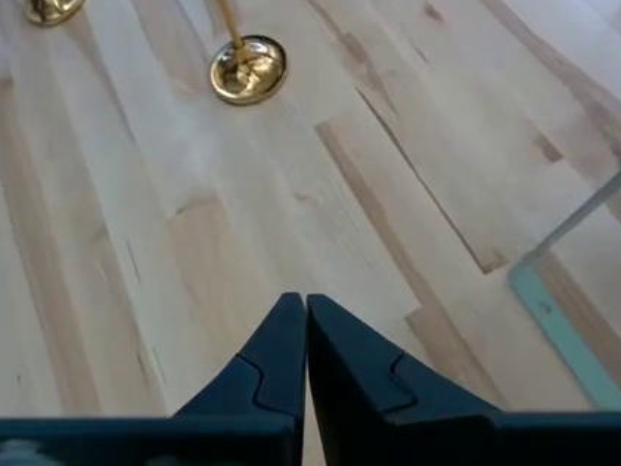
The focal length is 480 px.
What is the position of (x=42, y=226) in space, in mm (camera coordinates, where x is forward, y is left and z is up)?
(373, 219, 6)

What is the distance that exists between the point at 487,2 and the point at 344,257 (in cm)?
23.4

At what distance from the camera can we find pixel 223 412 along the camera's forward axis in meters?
0.058

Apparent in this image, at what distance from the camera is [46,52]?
1.452ft

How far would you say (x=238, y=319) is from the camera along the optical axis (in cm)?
32.4

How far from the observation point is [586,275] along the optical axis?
11.97 inches

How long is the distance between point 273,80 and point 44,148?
0.209 meters

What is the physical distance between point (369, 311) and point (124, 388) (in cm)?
17.4

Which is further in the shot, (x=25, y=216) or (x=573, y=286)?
(x=25, y=216)

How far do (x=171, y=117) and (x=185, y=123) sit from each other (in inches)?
0.56

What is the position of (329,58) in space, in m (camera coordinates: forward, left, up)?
(0.389, -0.015, 0.140)

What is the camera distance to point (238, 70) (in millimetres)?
387

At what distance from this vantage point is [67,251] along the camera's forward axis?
362 mm

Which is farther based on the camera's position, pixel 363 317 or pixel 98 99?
pixel 98 99

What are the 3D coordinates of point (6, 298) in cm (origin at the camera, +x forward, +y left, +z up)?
(35.4, 23.8, -5.1)

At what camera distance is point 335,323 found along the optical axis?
0.088 meters

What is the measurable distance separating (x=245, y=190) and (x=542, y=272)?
0.674ft

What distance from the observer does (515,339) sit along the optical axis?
29.6 cm

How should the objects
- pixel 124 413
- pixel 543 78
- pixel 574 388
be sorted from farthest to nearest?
pixel 543 78 → pixel 124 413 → pixel 574 388

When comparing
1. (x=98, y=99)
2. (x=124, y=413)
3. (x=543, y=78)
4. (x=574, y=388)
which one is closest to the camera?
(x=574, y=388)

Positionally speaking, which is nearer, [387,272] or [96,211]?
[387,272]

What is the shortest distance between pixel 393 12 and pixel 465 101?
10.2cm

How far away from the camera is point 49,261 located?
14.20 inches
